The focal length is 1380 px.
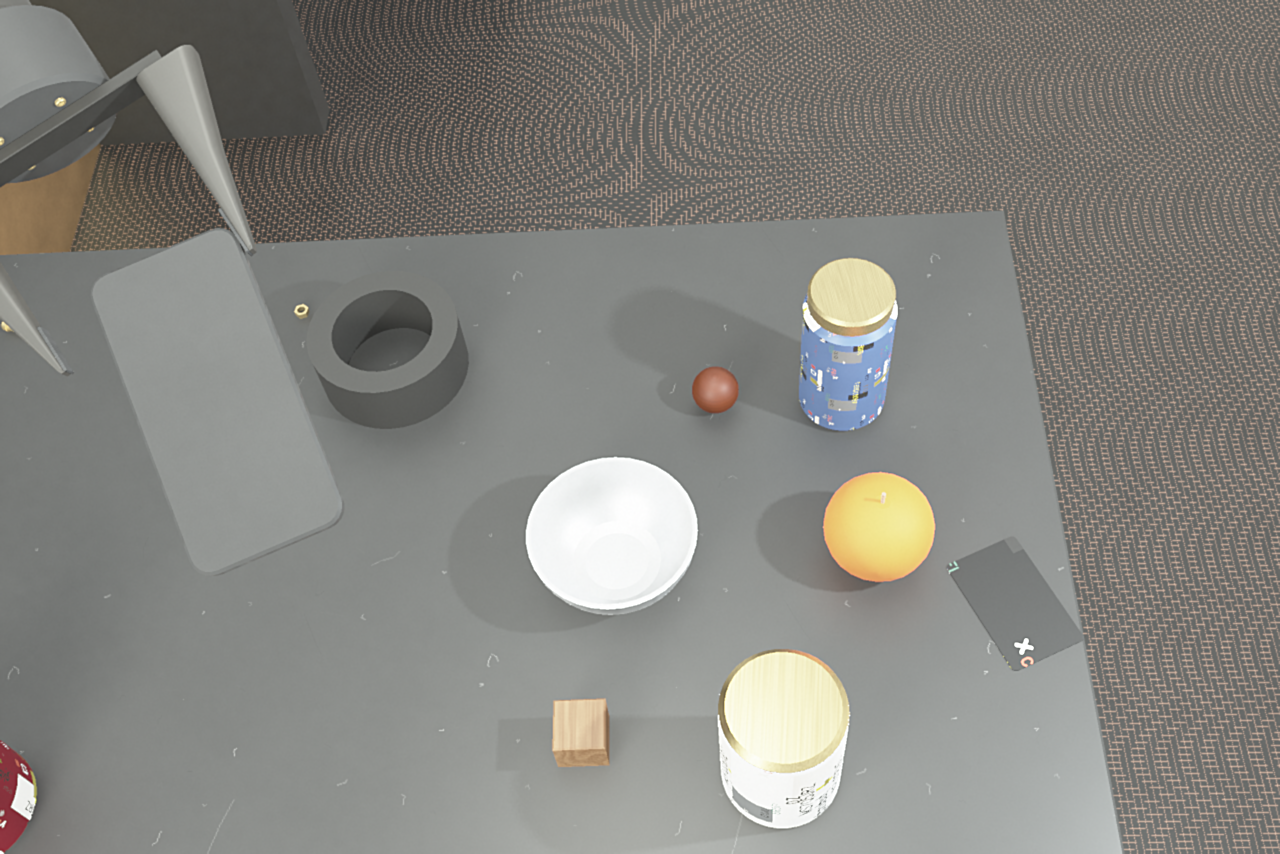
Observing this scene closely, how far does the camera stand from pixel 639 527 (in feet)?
3.165

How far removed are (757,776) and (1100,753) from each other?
238 millimetres

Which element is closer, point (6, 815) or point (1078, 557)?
point (6, 815)

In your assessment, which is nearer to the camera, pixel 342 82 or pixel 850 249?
pixel 850 249

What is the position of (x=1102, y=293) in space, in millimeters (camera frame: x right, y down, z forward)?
(731, -211, 2177)

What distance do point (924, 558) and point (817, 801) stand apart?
183 millimetres

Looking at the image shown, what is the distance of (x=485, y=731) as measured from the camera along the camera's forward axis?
0.896m

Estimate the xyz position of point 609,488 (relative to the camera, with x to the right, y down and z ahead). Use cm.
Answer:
(-2.1, 4.3, 96.2)

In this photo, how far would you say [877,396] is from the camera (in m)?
0.975

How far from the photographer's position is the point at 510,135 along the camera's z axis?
2.457 metres

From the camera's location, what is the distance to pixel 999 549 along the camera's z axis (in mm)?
941

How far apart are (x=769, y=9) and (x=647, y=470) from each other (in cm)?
185.2

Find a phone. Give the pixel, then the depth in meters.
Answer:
(216,402), 0.637 meters

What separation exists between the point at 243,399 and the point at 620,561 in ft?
1.226

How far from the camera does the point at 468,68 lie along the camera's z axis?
8.395ft

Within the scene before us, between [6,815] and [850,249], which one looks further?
[850,249]

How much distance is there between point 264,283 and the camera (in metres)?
1.117

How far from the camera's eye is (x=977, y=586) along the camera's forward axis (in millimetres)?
927
